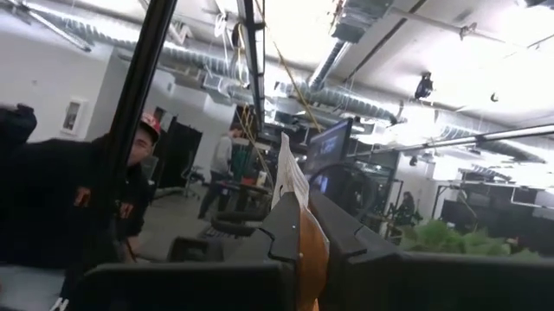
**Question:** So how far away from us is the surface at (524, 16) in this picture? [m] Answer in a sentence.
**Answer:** In this image, the depth of the surface at (524, 16) is roughly 2.46 meters.

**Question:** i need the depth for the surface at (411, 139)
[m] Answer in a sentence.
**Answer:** The range from the camera to the surface at (411, 139) is 4.99 meters.

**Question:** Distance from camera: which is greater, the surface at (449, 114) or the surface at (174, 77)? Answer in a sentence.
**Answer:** Of the surface at (449, 114) and the surface at (174, 77), the camera is farther from the surface at (174, 77).

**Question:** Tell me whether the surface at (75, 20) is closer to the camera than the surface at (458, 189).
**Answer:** Yes.

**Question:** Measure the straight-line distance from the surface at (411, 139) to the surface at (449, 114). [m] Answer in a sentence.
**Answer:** The segment joining the surface at (411, 139) and the surface at (449, 114) has a length of 0.83 meters.

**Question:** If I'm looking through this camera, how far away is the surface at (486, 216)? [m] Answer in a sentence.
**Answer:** The picture puts the surface at (486, 216) at a depth of 4.37 meters.

